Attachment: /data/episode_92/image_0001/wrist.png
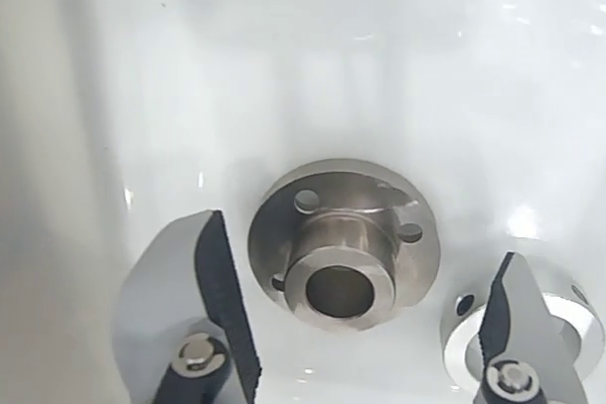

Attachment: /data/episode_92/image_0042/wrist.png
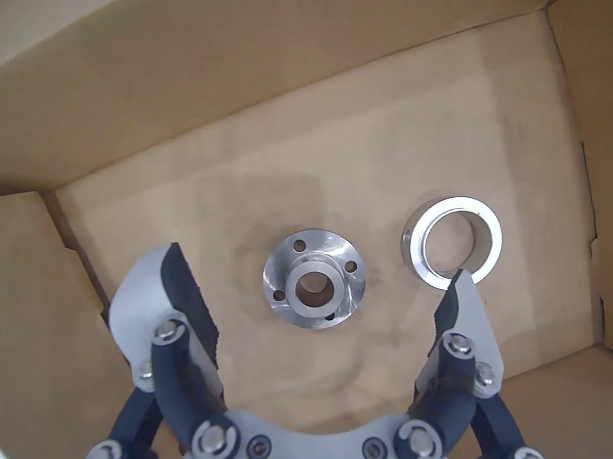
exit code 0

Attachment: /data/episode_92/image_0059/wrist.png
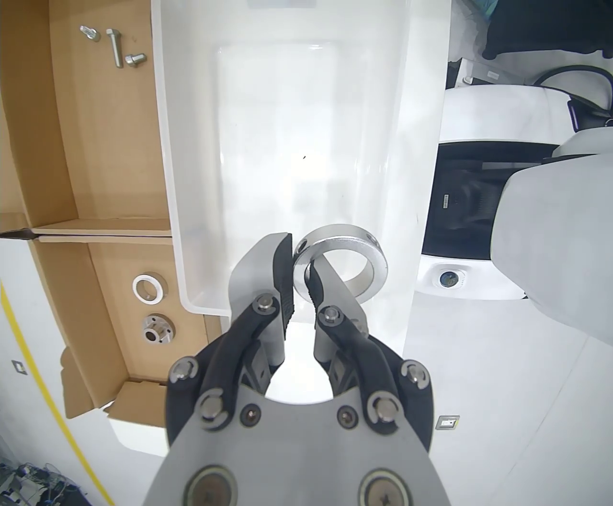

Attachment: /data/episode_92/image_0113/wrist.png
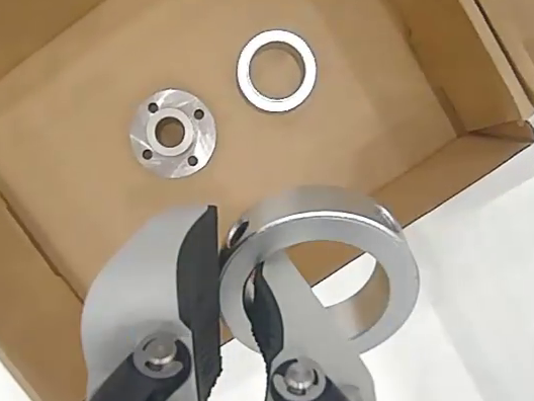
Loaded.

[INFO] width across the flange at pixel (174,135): 57 millimeters.
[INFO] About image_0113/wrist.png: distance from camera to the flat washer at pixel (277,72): 312 millimeters.
